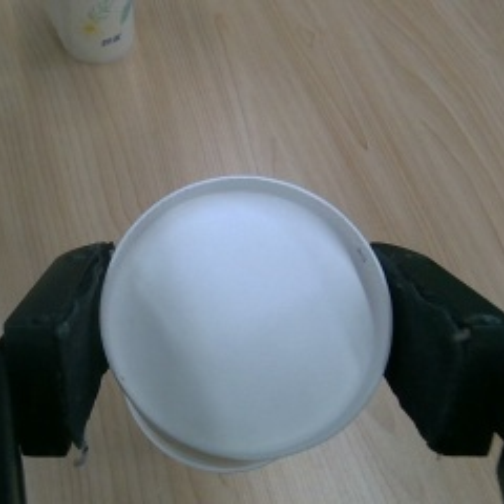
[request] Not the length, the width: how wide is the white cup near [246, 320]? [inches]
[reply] 2.0
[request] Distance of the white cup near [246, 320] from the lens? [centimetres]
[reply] 8.2
